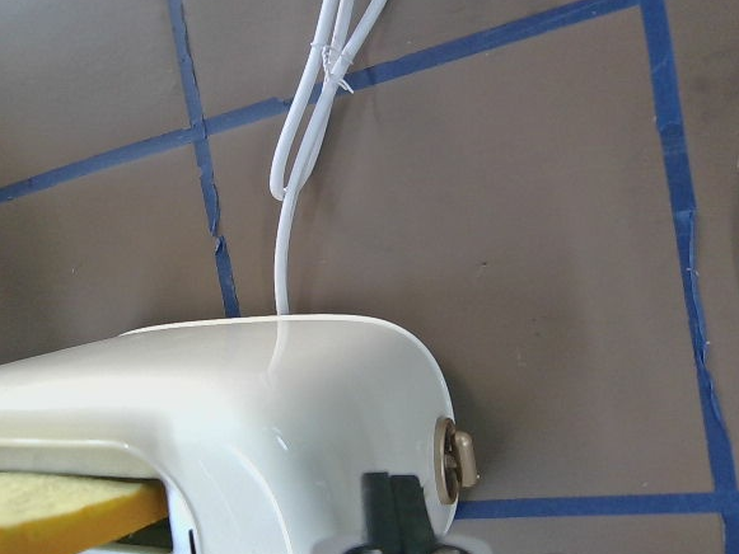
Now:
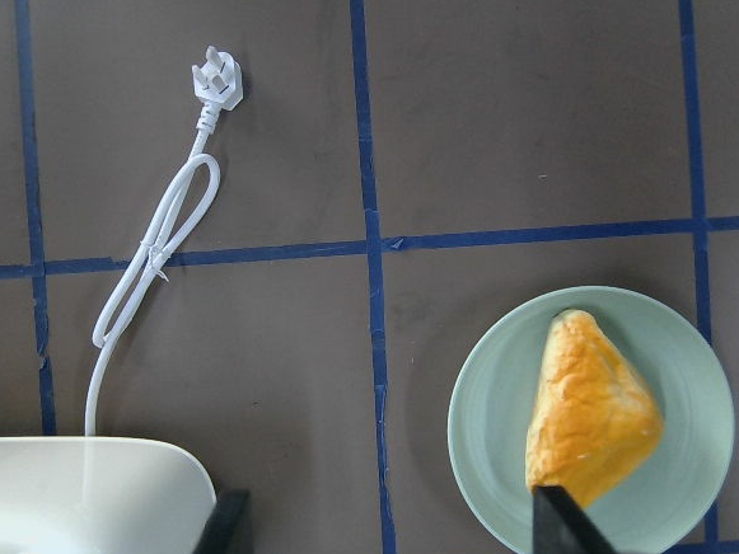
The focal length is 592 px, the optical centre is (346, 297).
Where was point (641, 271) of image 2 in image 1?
out of view
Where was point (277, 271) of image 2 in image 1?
[498, 64]
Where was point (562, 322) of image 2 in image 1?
out of view
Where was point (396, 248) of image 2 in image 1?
out of view
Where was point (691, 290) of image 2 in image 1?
out of view
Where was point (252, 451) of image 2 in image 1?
[488, 331]
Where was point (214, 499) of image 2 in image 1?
[441, 396]
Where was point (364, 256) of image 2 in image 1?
[634, 9]
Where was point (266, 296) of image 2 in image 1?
[484, 105]
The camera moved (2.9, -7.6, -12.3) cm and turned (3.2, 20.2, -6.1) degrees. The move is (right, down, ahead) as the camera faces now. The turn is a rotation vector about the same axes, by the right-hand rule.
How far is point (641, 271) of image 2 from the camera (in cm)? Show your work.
Match in image 1: out of view, so can't triangulate
Estimated depth ≈ 42.9 cm
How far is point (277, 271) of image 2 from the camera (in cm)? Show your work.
Match in image 1: (498, 64)
Lens distortion: small
With the camera's turn undone = (498, 64) rotated by (-3.2, -20.2, 6.1) degrees = (306, 114)
Parallax in y = 114 - 271 = -157 px
Pixels from centre = 114 - 297 = -183 px
Depth = (focal length * move down - pixels from centre * move ahead) / parallax = (592 * (-7.6) - (-183) * (-12.3)) / (-157) = (-4499.2 - 2250.9) / (-157) = -6750.1 / (-157) = 43.0 cm
